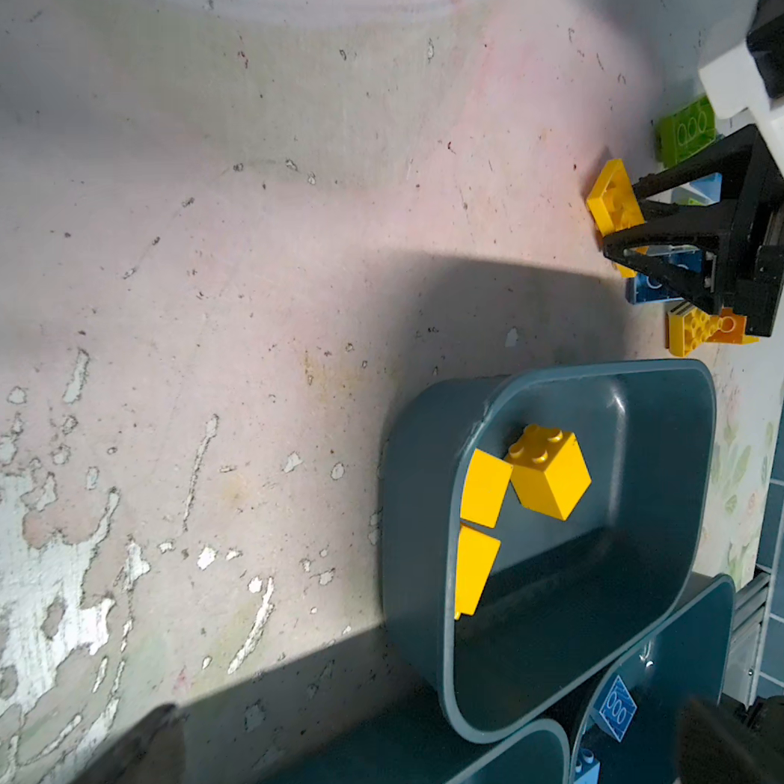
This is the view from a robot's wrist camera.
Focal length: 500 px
Which way, left or right, would the small lime green lego at (690, 127) travel in the picture if someone kicked it straight at the yellow lego at (545, 455)?
A. left B. right
A.
Suppose the small lime green lego at (690, 127) gets towed away from the yellow lego at (545, 455). Which side of the small lime green lego at (690, 127) is at the back, left or right?
A. right B. left
B.
Panning which way, left or right, would be sensible if you want the blue lego at (615, 714) centred in the shot?
A. right B. left
A.
To approach the blue lego at (615, 714), should a gripper at the image's centre head right or left in the picture?
A. left B. right
B.
